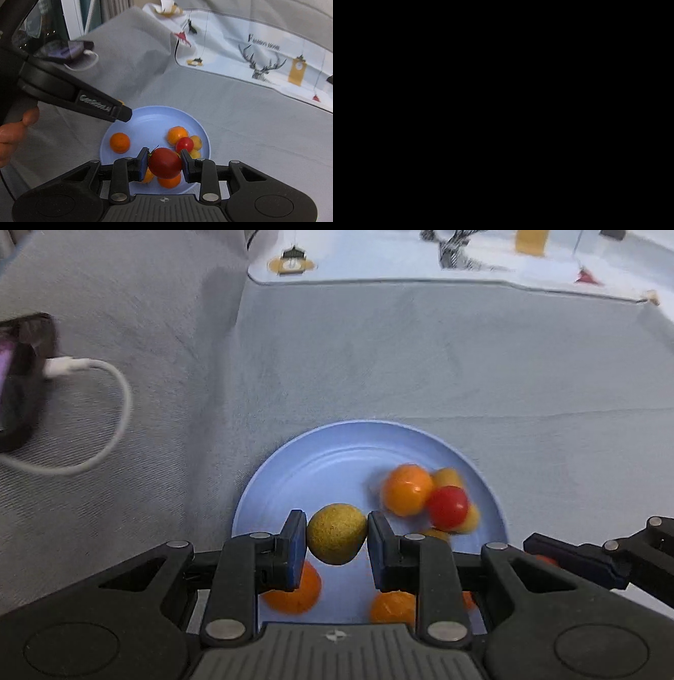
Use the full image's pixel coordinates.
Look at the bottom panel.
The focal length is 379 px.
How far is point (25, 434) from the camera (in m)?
0.120
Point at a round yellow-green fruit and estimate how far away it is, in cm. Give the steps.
Location: (337, 533)
Edges: (333, 565), (340, 503)
Apparent span = sqrt((340 - 333)^2 + (565 - 503)^2) = 62 px
True span ≈ 2.3 cm
Distance = focal length * true span / apparent span = 379 * 2.3 / 62 = 14.1 cm
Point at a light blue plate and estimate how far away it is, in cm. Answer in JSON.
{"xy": [299, 464], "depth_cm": 28.0}
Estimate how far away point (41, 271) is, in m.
0.167
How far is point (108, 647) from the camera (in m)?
0.048
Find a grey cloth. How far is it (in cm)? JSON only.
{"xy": [451, 373], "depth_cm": 37.2}
